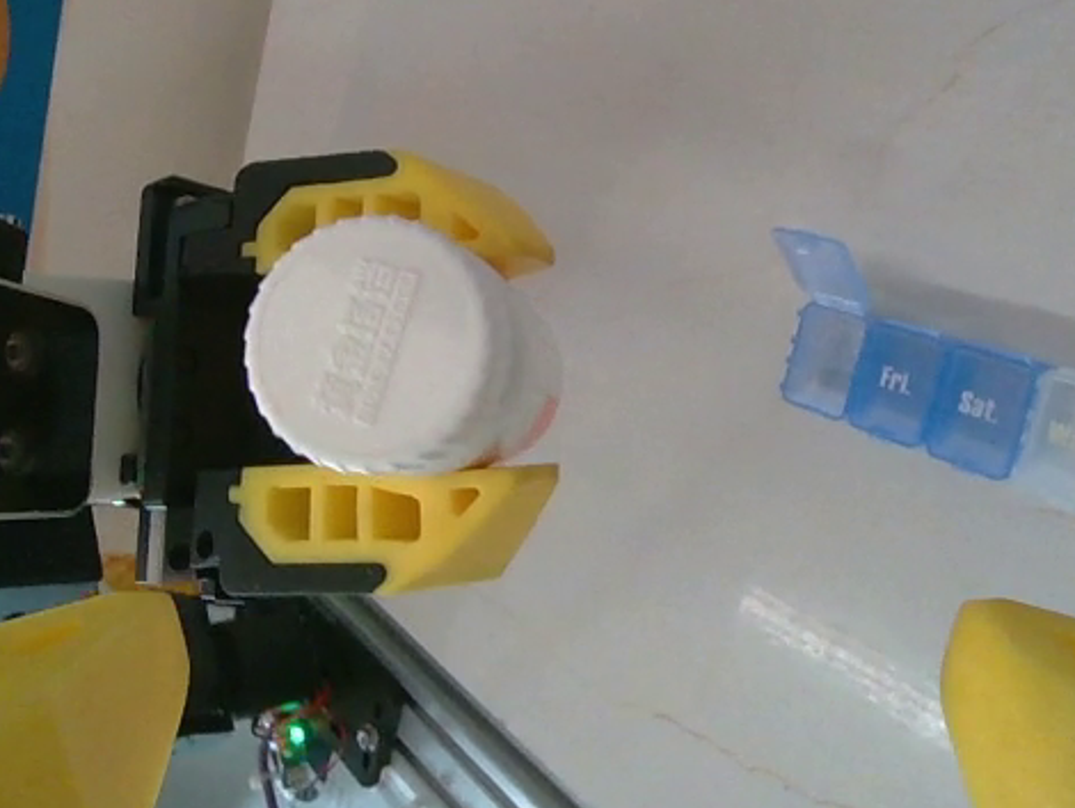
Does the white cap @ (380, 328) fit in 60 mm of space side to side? yes
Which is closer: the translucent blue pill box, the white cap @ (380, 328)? the white cap
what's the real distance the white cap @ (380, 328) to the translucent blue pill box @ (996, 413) approximately 217 mm
